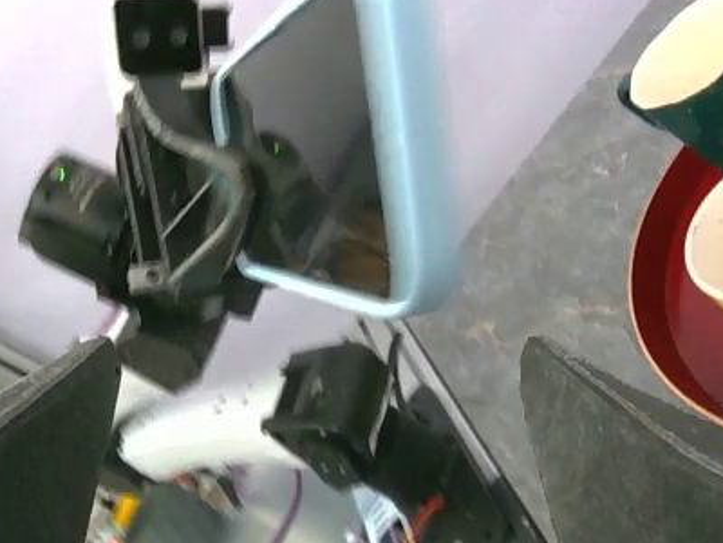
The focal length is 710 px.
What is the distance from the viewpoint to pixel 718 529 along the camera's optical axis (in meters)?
0.078

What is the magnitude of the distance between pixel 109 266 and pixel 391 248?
0.279 metres

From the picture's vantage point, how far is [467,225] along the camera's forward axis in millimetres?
821

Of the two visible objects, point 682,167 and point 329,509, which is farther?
point 329,509

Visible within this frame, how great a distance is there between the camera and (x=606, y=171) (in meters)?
0.607

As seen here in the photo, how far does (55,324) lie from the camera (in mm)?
771

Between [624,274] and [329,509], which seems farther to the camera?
[329,509]

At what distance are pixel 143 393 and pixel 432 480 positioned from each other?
22.1 centimetres

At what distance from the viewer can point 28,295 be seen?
754 mm

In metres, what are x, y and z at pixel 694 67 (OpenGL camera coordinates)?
(0.191, 0.117, -0.410)

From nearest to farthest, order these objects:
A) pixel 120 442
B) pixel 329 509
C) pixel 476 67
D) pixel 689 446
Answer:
pixel 689 446
pixel 120 442
pixel 329 509
pixel 476 67

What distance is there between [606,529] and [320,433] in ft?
1.225

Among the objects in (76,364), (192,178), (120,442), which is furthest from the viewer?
(120,442)

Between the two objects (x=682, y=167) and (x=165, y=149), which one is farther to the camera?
(x=682, y=167)

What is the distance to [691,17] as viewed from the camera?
1.354 feet

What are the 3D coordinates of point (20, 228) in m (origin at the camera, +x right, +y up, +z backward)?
(-0.185, 0.023, -0.373)

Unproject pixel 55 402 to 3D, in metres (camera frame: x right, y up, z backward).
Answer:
(-0.050, -0.021, -0.112)

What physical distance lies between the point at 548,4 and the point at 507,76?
86 millimetres

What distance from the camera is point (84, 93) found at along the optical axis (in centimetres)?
69.7

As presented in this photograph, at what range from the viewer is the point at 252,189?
0.232 metres

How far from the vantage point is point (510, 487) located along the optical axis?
491 mm

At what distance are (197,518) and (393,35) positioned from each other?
0.807 metres

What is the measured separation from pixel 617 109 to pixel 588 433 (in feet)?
1.942
